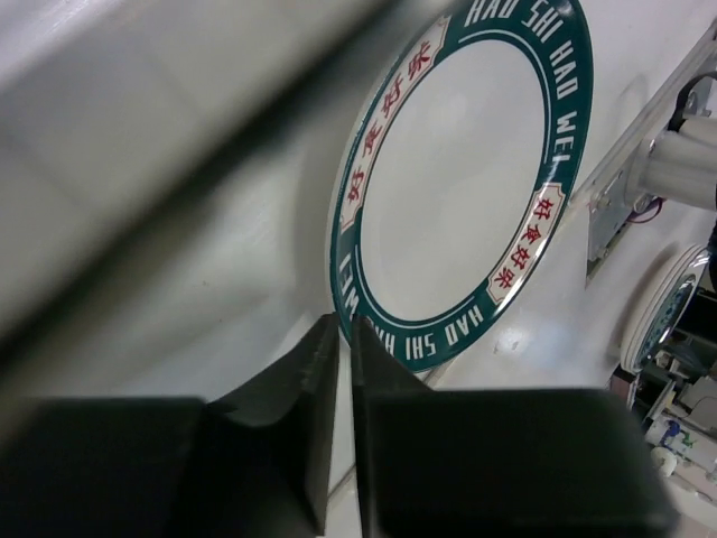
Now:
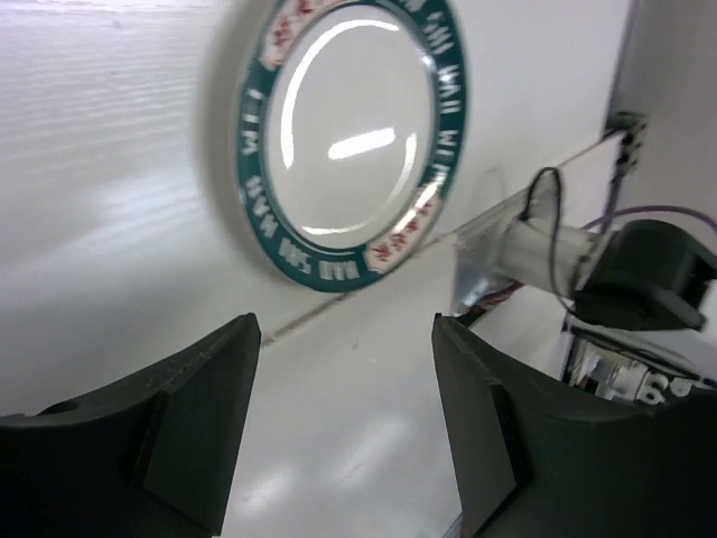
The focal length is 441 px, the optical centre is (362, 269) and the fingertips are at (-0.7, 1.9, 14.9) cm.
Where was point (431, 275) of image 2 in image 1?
[561, 258]
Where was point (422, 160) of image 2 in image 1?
[540, 161]
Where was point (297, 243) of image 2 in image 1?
[418, 332]
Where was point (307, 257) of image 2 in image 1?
[430, 336]
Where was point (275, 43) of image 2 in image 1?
[351, 198]
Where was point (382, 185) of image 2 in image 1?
[496, 215]
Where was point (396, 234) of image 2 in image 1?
[517, 252]
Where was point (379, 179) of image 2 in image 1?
[492, 214]
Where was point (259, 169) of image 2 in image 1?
[366, 309]
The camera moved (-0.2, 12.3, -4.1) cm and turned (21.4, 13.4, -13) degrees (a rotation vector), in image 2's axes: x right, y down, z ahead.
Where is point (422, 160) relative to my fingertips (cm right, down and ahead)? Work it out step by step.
Same point in image 1: (540, 161)
Lens distortion: small
With the camera's turn undone = (540, 161) rotated by (-21.4, -13.4, 13) degrees = (428, 358)
Parallax in y = 358 - 160 = 198 px
Pixels from centre = 358 - 269 = 89 px
Depth = (focal length * move down - pixels from centre * move ahead) / parallax = (441 * 12.3 - 89 * (-4.1)) / 198 = (5424.3 - (-364.9)) / 198 = 5789.2 / 198 = 29.2 cm
Right of the camera = (x - centre x) * depth / focal length = (422 - 362) * 29.2 / 441 = 4.0 cm
Down from the camera = (y - centre y) * depth / focal length = (160 - 269) * 29.2 / 441 = -7.2 cm
Offset = (right, down, depth) - fingertips = (4.0, -7.2, 29.2) - (-0.7, 1.9, 14.9) = (4.7, -9.1, 14.3) cm
Would closing now pinch that exact spot? no
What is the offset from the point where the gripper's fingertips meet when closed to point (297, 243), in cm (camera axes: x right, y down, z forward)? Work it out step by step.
Same point in image 1: (418, 332)
Lens distortion: small
With the camera's turn undone = (418, 332) rotated by (-21.4, -13.4, 13) degrees = (276, 519)
Parallax in y = 519 - 243 = 276 px
Pixels from centre = 519 - 269 = 250 px
Depth = (focal length * move down - pixels from centre * move ahead) / parallax = (441 * 12.3 - 250 * (-4.1)) / 276 = (5424.3 - (-1025)) / 276 = 6449.3 / 276 = 23.4 cm
Right of the camera = (x - centre x) * depth / focal length = (297 - 362) * 23.4 / 441 = -3.4 cm
Down from the camera = (y - centre y) * depth / focal length = (243 - 269) * 23.4 / 441 = -1.4 cm
Offset = (right, down, depth) - fingertips = (-3.4, -1.4, 23.4) - (-0.7, 1.9, 14.9) = (-2.7, -3.3, 8.5) cm
Would closing now pinch that exact spot? no
